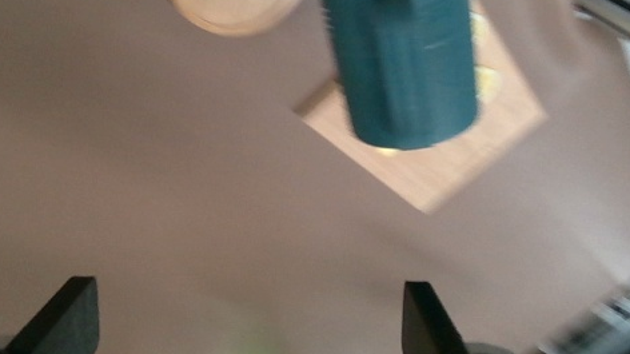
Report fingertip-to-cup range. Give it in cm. 14.3 cm
